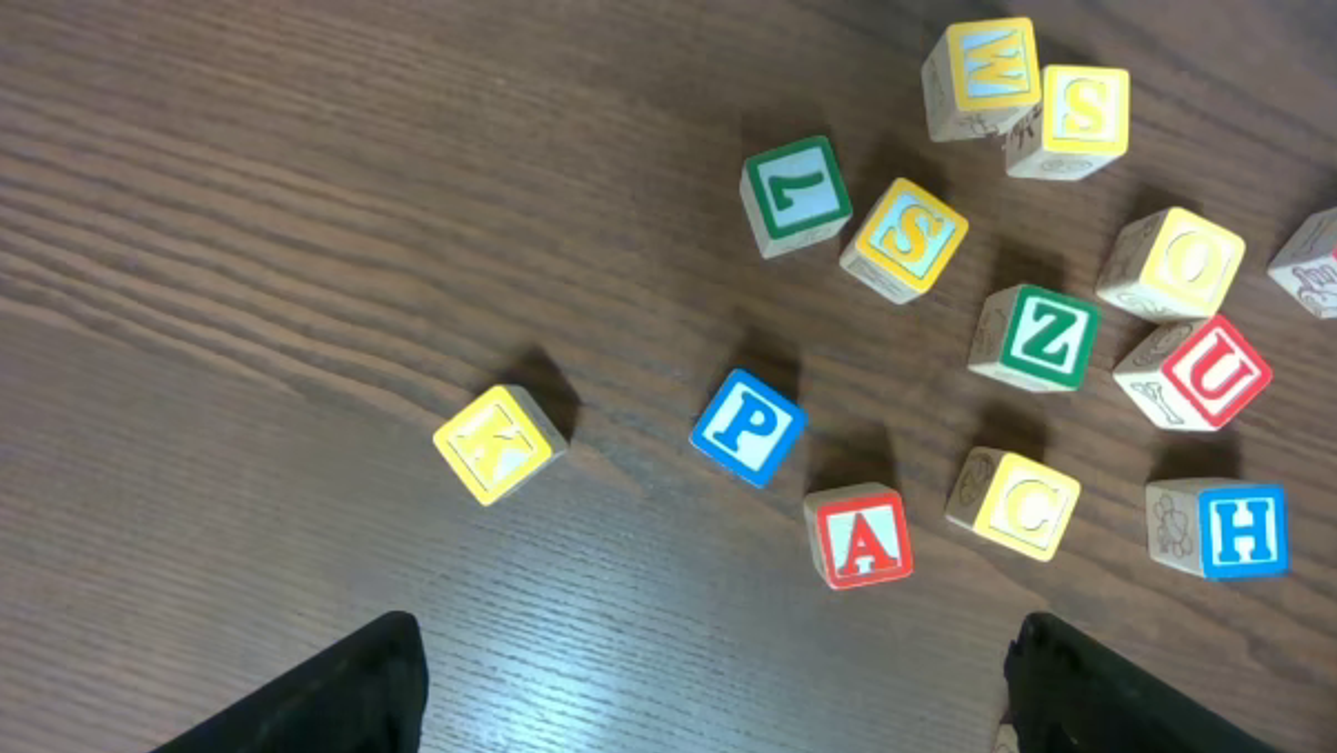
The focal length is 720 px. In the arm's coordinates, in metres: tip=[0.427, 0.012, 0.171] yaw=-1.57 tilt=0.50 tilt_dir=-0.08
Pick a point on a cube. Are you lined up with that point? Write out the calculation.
Cube: pixel (1040, 323)
Spot straight below the gripper: (688, 508)
Error right in the picture ≈ 0.119 m
Error up in the picture ≈ 0.067 m
Picture right, in the arm's axes = (cos(yaw), sin(yaw)) = (cos(-1.57), sin(-1.57)) = (0.001, -1.000)
Picture up, in the arm's axes = (-sin(yaw), cos(yaw)) = (1.000, 0.001)
Move = error right × picture right + error up × picture up = 0.119 × (0.001, -1.000) + 0.067 × (1.000, 0.001) = (0.067, -0.119) m
Goal = tip + move = (0.427, 0.012) + (0.067, -0.119) = (0.494, -0.107) m
Distance to move = √(0.067² + (-0.119)²) = 0.137 m
Lined up (within 0.02 m)? 0.137 ≥ 0.02, so no
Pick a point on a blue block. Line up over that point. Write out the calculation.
Blue block: pixel (747, 432)
Spot straight below the gripper: (688, 508)
Error right in the picture ≈ 0.019 m
Error up in the picture ≈ 0.029 m
Picture right, in the arm's axes = (cos(yaw), sin(yaw)) = (cos(-1.57), sin(-1.57)) = (0.001, -1.000)
Picture up, in the arm's axes = (-sin(yaw), cos(yaw)) = (1.000, 0.001)
Move = error right × picture right + error up × picture up = 0.019 × (0.001, -1.000) + 0.029 × (1.000, 0.001) = (0.029, -0.019) m
Goal = tip + move = (0.427, 0.012) + (0.029, -0.019) = (0.456, -0.007) m
Distance to move = √(0.029² + (-0.019)²) = 0.035 m
Lined up before the move (within 0.02 m)? 0.035 ≥ 0.02, so no
